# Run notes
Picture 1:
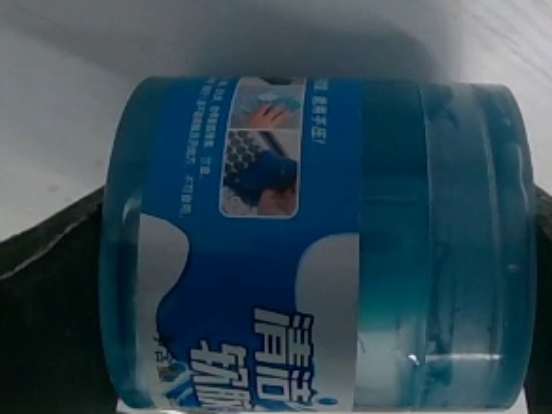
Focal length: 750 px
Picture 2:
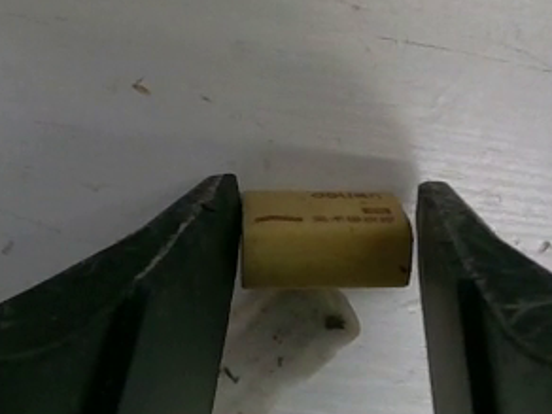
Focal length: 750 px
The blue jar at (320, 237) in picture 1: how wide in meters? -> Measured across, the blue jar at (320, 237) in picture 1 comes to 0.068 meters.
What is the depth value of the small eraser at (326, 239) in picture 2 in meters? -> The small eraser at (326, 239) in picture 2 is at a depth of 0.138 meters.
